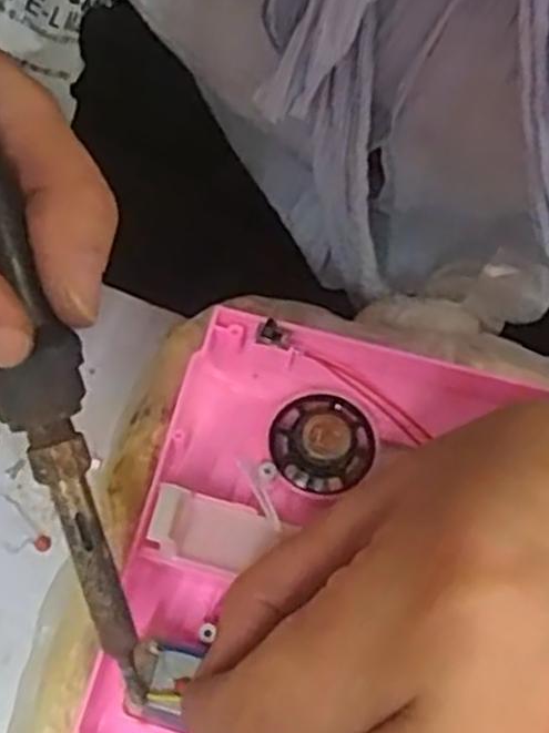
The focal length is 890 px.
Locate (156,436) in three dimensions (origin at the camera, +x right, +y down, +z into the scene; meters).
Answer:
(-0.032, 0.019, 0.235)

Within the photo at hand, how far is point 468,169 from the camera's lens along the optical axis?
0.882ft

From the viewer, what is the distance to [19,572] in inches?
10.08

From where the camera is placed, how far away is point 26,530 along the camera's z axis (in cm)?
26.1

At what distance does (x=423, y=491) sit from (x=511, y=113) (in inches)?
4.99

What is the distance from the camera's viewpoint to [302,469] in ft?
0.781

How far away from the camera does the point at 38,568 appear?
0.844 feet

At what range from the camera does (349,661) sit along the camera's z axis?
14.5cm

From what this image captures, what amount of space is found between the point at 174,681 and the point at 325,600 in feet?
0.215

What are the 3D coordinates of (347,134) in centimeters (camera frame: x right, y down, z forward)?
(2.0, -6.5, 25.7)

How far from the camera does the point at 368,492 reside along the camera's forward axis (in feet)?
0.620

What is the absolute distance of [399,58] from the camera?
0.242 meters

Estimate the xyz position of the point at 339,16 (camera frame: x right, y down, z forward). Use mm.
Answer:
(14, -79, 209)

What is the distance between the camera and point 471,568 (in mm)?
143

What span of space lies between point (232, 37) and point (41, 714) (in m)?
0.191

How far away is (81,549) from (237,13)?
154mm

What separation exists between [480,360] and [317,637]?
5.08 inches
